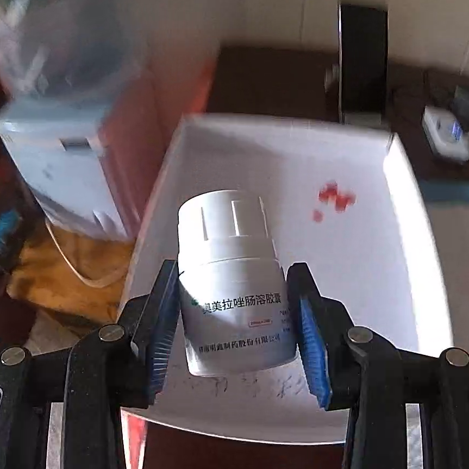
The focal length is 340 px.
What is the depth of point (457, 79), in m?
0.565
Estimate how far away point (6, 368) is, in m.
0.061
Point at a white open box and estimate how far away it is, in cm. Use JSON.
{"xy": [412, 219], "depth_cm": 30.4}
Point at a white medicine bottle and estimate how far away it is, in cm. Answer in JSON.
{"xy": [232, 289], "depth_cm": 9.7}
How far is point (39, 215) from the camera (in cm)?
79.5
